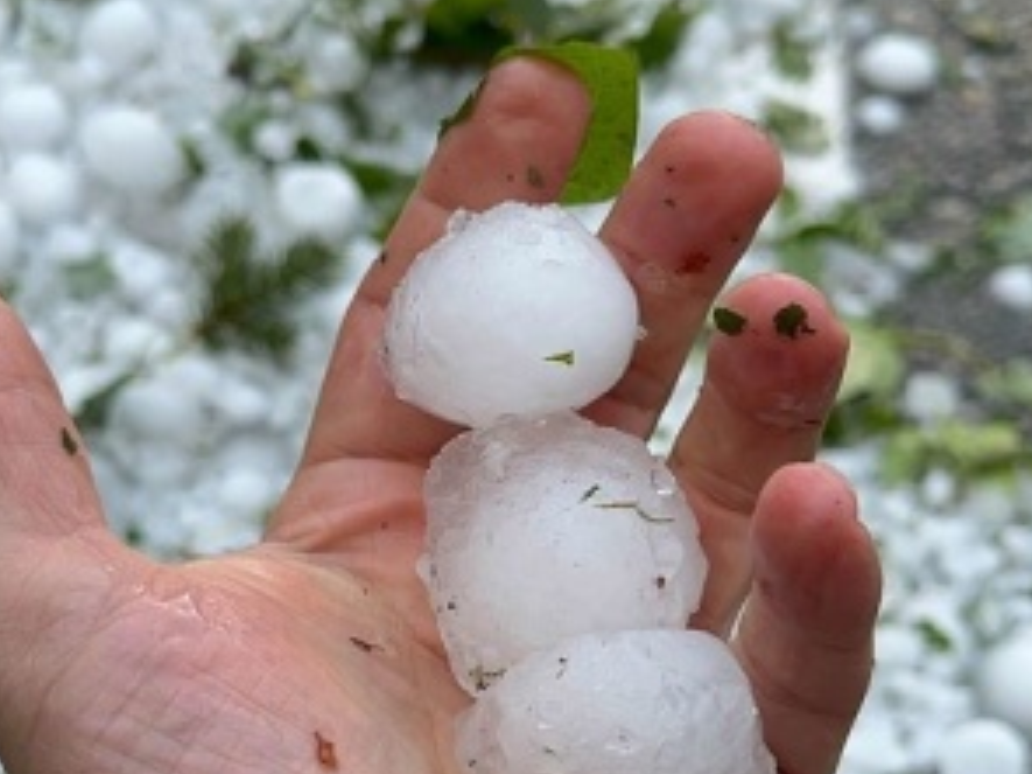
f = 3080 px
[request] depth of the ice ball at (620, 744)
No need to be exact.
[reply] 42 centimetres or so.
